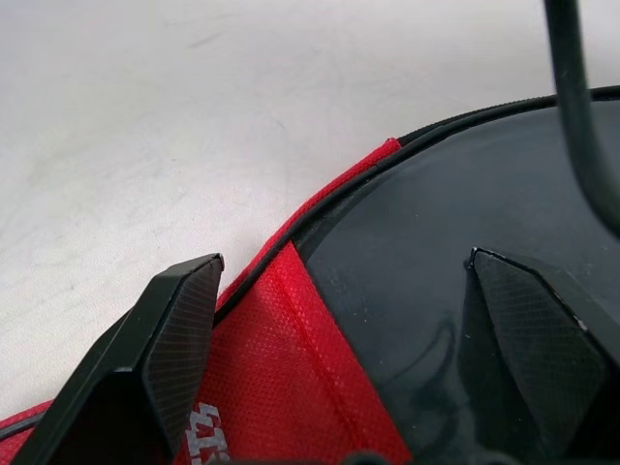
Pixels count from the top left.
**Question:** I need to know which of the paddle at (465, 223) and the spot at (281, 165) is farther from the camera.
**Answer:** It would be the spot at (281, 165).

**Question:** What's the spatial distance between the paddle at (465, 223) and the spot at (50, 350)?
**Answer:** ~12.8 centimeters

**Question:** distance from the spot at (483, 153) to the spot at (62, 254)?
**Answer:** Looks like 14.5 centimeters.

